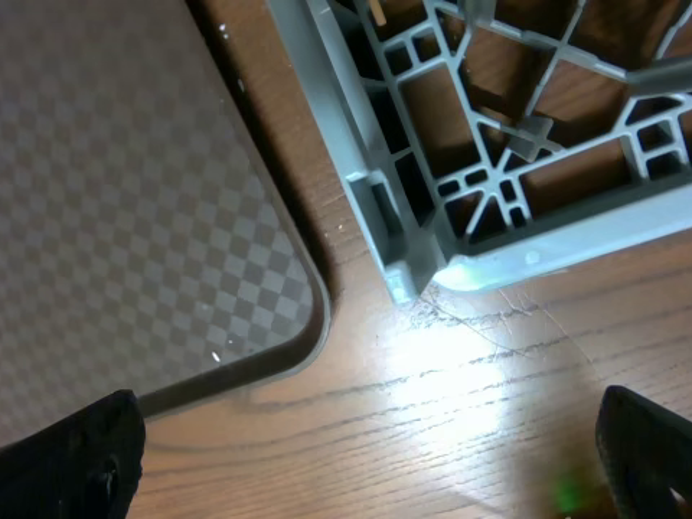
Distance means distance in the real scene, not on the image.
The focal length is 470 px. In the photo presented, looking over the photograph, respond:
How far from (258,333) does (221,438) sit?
91 mm

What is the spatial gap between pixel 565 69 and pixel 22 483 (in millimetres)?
233

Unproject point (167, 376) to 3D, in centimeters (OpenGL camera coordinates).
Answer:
(-11.9, -7.9, -31.8)

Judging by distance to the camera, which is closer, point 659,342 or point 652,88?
point 652,88

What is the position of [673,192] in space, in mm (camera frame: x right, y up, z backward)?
(135, 28, -186)

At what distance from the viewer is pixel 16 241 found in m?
0.316

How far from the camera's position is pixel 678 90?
184 millimetres

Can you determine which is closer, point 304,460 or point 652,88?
point 652,88

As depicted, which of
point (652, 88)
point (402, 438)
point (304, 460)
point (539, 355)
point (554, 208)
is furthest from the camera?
point (304, 460)

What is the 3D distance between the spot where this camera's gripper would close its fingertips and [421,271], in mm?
80

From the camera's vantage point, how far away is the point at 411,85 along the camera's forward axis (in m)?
0.225

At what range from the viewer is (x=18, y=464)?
65mm

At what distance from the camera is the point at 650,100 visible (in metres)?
0.195

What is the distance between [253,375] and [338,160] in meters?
0.190

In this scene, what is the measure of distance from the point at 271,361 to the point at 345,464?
86mm

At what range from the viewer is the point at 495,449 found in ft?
0.903

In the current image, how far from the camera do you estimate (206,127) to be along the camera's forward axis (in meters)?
0.260

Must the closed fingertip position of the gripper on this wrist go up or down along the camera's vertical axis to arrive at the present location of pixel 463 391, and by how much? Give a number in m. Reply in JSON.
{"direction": "down", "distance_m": 0.042}

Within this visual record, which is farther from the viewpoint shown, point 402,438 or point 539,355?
point 402,438

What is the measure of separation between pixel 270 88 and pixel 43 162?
0.158 m

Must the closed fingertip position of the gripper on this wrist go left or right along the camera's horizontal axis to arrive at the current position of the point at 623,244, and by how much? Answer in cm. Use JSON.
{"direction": "right", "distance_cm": 11.7}

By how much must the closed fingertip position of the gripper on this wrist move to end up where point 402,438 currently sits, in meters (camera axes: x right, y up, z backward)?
(0.033, -0.077, -0.194)

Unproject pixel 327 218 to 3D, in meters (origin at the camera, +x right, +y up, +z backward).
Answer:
(-0.010, 0.023, -0.259)

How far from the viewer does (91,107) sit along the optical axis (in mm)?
274

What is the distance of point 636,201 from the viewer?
192mm

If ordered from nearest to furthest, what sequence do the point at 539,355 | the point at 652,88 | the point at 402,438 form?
the point at 652,88 → the point at 539,355 → the point at 402,438

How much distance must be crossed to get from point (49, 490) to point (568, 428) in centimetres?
26.3
